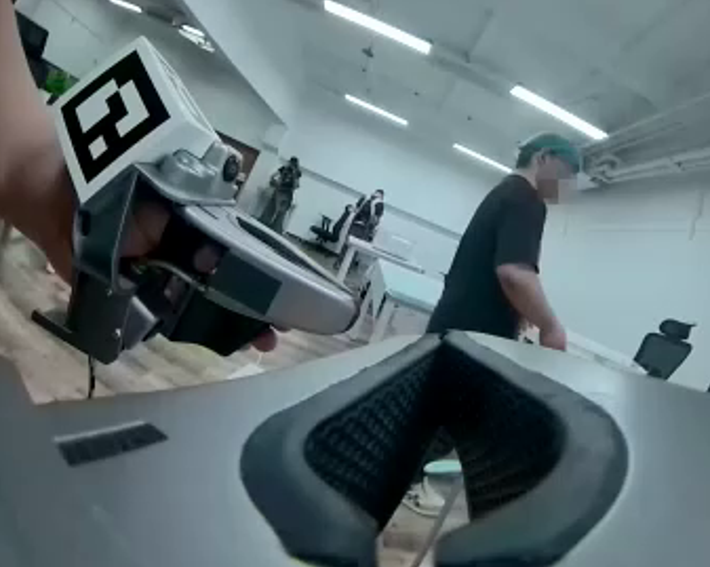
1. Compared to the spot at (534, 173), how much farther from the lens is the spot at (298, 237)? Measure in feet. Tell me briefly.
Roughly 17.4 feet.
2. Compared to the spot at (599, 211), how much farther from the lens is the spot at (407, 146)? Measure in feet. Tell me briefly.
Roughly 6.4 feet.
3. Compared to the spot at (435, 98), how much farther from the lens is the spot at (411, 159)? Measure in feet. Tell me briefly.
Roughly 3.8 feet.
